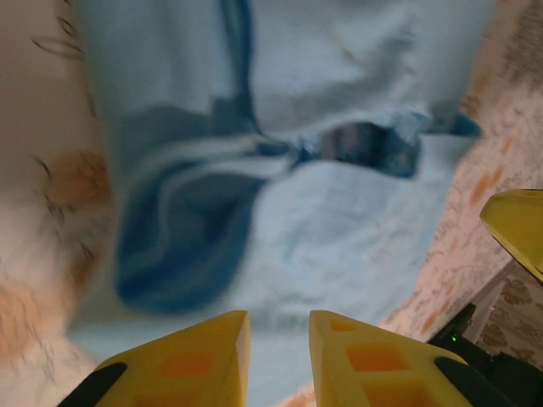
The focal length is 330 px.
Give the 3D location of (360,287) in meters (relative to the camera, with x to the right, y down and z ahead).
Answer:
(0.060, 0.059, 0.231)

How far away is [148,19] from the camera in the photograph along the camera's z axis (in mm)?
94

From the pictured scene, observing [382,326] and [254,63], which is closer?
[254,63]

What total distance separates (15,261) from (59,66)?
0.194 ft

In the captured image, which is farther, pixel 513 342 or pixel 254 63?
pixel 513 342

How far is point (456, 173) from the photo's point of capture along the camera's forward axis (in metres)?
0.289

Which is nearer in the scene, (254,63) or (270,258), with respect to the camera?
(254,63)

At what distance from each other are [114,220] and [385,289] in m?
0.219

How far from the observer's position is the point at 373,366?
70mm

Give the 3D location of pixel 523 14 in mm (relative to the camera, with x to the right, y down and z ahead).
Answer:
(186, -142, 245)

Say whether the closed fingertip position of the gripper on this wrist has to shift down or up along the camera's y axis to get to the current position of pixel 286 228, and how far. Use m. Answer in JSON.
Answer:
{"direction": "up", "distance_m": 0.023}

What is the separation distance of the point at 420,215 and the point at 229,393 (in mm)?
213

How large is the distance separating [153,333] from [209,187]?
0.059m

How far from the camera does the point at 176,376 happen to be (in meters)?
0.062

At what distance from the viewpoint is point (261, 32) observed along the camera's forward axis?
0.108 meters

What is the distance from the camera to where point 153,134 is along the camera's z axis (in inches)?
4.17

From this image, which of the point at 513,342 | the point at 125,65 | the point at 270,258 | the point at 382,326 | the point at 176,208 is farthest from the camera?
the point at 513,342

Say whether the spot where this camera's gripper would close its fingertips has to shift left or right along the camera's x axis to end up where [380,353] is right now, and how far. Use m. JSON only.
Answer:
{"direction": "right", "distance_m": 0.021}

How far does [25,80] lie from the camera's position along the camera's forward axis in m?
0.083

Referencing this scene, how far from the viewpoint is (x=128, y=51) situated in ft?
0.310

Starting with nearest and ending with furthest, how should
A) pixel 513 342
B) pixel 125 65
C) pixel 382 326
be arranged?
pixel 125 65 → pixel 382 326 → pixel 513 342

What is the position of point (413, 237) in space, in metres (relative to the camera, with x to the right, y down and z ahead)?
(0.108, 0.026, 0.255)

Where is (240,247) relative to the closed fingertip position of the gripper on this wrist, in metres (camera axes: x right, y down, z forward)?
(-0.015, -0.017, 0.038)

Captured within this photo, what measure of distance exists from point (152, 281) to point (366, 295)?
0.564ft

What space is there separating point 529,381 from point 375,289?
1.194 feet

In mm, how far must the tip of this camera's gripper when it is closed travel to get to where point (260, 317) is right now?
78

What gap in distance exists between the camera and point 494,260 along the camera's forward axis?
1.820 feet
